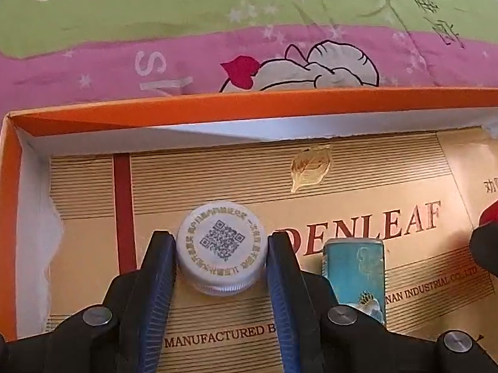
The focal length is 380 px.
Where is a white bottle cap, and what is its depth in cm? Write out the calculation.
Pixel: (222, 246)
Endpoints: (221, 201), (221, 294)
Size in the image = 294 − 201 = 93 px
Real size ≈ 3.1 cm
Distance = focal length × real size ÷ size in the image = 380 × 3.1 ÷ 93 = 12.7 cm
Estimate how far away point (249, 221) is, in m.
0.123
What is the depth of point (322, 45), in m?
0.193
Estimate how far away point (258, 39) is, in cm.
19.0
